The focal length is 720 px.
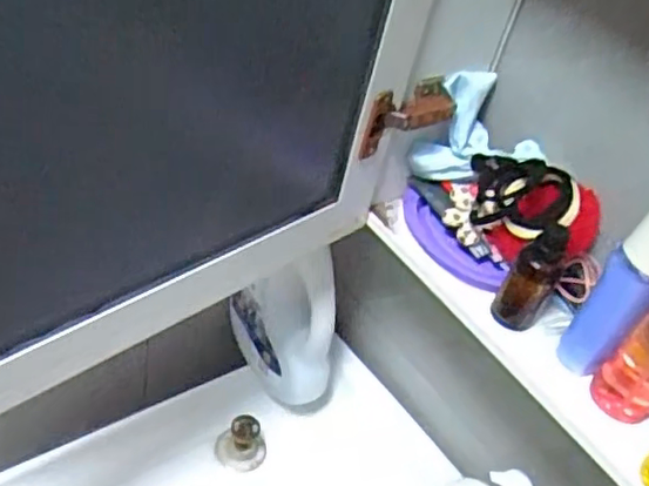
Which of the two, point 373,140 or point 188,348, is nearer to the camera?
point 373,140

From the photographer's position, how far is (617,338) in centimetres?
54.1

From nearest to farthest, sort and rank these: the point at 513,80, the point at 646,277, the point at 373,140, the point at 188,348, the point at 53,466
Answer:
the point at 646,277
the point at 373,140
the point at 513,80
the point at 53,466
the point at 188,348

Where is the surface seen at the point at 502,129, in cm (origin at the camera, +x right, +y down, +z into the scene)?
(16.6, -10.5, 69.0)

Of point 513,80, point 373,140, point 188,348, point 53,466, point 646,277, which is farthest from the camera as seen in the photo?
point 188,348

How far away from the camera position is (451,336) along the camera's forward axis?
83.4 centimetres

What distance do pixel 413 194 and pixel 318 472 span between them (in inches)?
15.02

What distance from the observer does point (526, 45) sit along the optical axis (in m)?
0.635

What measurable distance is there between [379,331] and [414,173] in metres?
0.315

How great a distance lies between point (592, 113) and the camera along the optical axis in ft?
2.047

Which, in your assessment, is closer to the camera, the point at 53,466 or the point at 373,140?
the point at 373,140

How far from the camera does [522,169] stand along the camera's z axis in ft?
1.958

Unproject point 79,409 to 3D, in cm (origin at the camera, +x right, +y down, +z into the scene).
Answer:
(-29.6, 20.1, 85.1)

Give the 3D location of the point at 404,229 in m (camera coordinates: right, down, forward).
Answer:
(0.072, -0.012, 0.664)

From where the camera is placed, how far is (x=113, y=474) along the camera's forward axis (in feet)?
2.648

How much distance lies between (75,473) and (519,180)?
1.860 ft

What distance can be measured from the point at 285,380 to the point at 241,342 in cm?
8.4

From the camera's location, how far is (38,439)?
0.834 metres

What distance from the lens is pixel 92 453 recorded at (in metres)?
0.803

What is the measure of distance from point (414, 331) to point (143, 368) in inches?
13.39

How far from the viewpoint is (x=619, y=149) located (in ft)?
2.023

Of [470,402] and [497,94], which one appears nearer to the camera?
[497,94]

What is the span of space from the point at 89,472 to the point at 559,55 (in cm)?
64.5
